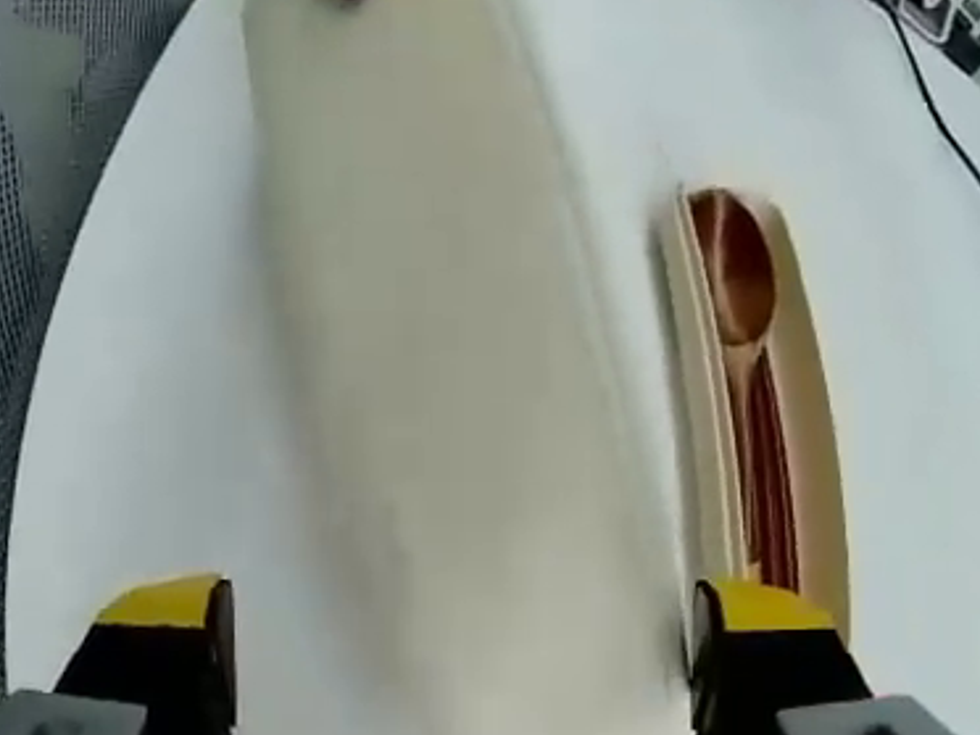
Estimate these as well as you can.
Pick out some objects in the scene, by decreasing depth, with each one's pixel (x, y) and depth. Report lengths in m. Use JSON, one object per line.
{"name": "wooden spoon", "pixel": [738, 264], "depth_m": 0.179}
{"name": "beige rectangular tray", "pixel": [717, 478], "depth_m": 0.152}

